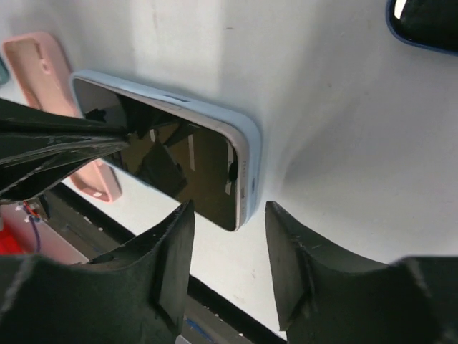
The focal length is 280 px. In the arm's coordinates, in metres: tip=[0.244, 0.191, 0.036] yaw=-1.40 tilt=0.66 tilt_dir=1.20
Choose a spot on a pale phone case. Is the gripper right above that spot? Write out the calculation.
Pale phone case: pixel (39, 66)
Where the gripper would land: (238, 197)
Offset right in the image ≈ -0.200 m
Offset up in the image ≈ 0.049 m
Image right, in the arm's axes = (cos(yaw), sin(yaw)) = (cos(-1.40), sin(-1.40)) = (0.170, -0.985)
Image up, in the arm's axes = (-sin(yaw), cos(yaw)) = (0.985, 0.170)
Move = offset right × image right + offset up × image up = -0.200 × (0.170, -0.985) + 0.049 × (0.985, 0.170) = (0.014, 0.205) m
Target = tip + move = (0.244, 0.191) + (0.014, 0.205) = (0.258, 0.396) m
Distance to move = √(0.014² + 0.205²) = 0.205 m
Lined up (within 0.02 m)? 0.205 ≥ 0.02, so no
